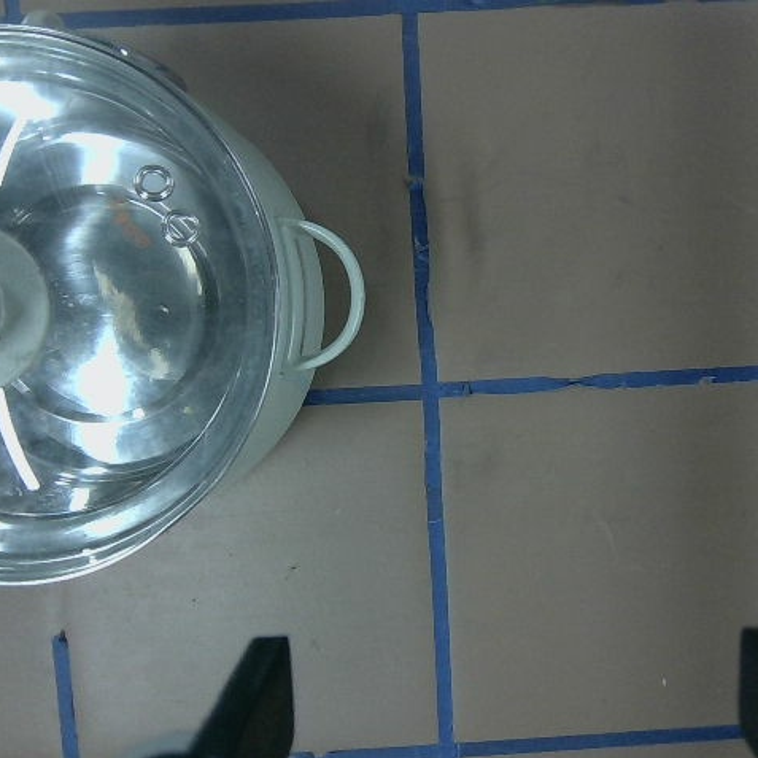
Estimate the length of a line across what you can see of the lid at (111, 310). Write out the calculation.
True size ≈ 22.8 cm
Edge pixels: (111, 48), (111, 560)
Apparent size = 560 - 48 = 512 px
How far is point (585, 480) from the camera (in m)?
0.47
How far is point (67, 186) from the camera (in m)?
0.39
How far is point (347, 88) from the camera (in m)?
0.45
